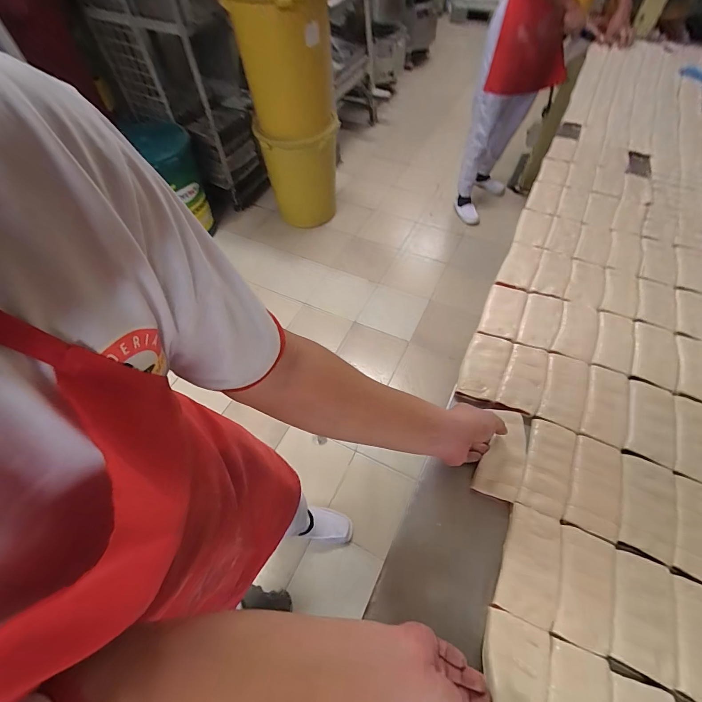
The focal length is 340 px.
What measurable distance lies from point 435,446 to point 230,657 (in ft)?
0.937

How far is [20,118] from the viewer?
0.492 ft

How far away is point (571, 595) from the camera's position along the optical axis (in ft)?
1.439

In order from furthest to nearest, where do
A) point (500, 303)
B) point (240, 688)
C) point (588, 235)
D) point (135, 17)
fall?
point (135, 17), point (588, 235), point (500, 303), point (240, 688)

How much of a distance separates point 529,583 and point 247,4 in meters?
2.130

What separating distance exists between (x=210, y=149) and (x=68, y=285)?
94.77 inches

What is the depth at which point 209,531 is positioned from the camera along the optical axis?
414 millimetres

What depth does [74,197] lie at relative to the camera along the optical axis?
0.548 ft

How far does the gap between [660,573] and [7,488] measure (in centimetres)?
67.7

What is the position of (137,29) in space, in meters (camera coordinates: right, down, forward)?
(-1.115, -1.681, 1.797)

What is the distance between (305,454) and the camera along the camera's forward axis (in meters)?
1.449

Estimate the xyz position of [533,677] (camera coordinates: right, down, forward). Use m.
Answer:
(0.211, 0.378, 0.398)

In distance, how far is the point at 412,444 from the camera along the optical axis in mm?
429

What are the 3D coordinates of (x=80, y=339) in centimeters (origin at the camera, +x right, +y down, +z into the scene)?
(-14.4, -0.6, 18.4)

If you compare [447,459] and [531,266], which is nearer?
[447,459]

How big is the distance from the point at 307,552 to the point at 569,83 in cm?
284.1

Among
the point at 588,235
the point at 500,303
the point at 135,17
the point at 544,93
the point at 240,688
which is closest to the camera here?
the point at 240,688

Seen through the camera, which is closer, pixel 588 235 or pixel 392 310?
pixel 588 235

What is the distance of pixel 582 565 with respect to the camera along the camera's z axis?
0.455 metres

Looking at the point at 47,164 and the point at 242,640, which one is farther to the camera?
the point at 242,640

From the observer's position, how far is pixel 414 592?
1.513 ft

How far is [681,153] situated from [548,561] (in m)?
1.278

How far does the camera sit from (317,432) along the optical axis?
40.4 cm
